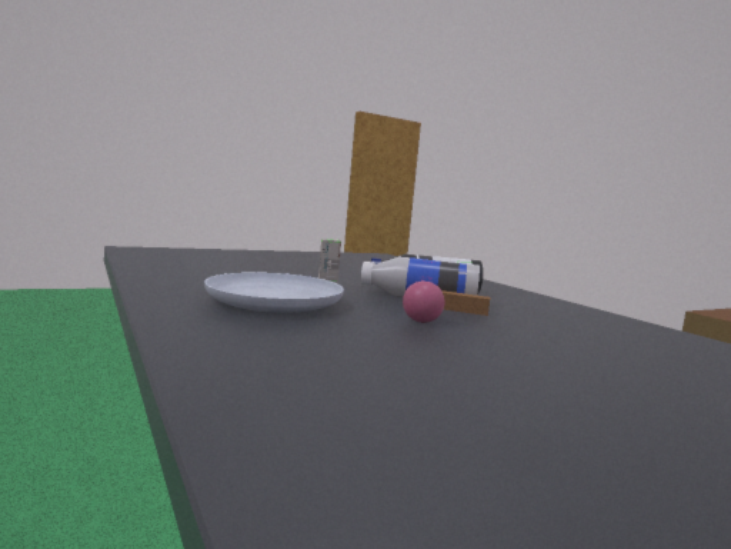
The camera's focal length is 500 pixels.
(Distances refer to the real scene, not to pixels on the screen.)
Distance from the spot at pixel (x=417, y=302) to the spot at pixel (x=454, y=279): 12.5 cm
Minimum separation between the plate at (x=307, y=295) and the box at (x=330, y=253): 4.3 cm
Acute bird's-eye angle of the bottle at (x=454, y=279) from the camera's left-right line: 10°
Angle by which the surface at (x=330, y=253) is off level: 90°
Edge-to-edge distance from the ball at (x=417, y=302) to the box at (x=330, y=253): 15.6 cm
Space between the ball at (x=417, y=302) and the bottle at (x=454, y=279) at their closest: 7.6 cm
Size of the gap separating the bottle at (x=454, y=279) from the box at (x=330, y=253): 3.4 cm
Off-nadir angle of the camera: 81°
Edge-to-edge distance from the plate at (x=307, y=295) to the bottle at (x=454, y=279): 5.5 cm
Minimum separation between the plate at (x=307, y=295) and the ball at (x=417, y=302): 6.6 cm
